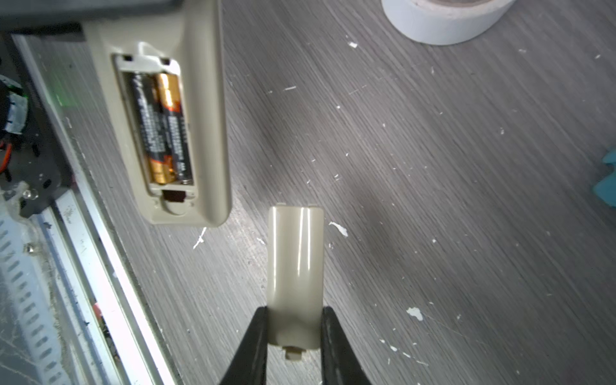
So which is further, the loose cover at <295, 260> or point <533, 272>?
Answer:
point <533, 272>
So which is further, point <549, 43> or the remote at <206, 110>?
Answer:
point <549, 43>
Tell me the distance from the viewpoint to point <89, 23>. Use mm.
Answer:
around 73 mm
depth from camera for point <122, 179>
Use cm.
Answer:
around 20.4 cm
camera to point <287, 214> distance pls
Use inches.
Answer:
around 3.5 in
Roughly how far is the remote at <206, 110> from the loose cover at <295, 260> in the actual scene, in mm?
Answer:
around 69 mm
